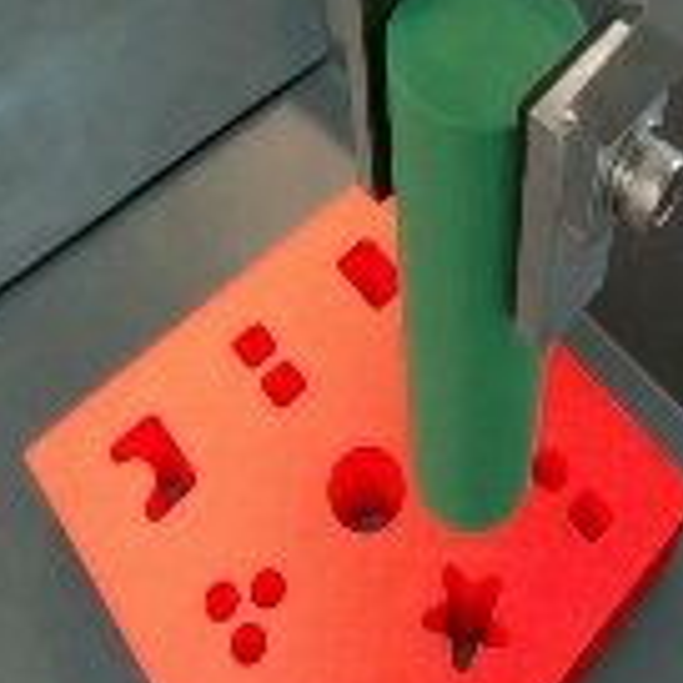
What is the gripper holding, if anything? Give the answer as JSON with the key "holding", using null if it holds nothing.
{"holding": "green cylinder"}
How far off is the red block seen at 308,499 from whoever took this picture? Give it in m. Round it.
0.36 meters
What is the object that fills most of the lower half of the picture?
It is a flat orange-red board with holes of various shapes cut into it.
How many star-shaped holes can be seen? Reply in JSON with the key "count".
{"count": 1}
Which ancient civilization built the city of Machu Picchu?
Machu Picchu was built by the Inca civilization.
